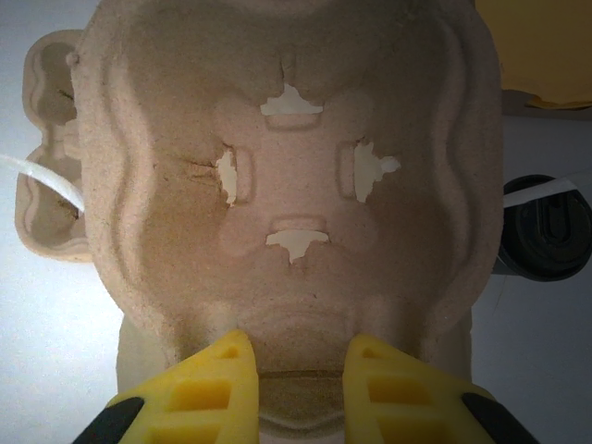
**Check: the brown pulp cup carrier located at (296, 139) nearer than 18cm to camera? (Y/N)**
Y

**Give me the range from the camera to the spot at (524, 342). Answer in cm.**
38.9cm

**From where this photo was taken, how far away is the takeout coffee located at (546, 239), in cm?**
28.4cm

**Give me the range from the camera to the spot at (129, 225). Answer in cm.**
9.4cm

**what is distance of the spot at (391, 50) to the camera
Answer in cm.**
10.3cm

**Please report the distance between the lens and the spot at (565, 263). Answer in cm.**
28.2cm

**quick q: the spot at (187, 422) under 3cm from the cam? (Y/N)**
N

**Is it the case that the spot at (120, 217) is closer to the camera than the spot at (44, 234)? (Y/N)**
Y

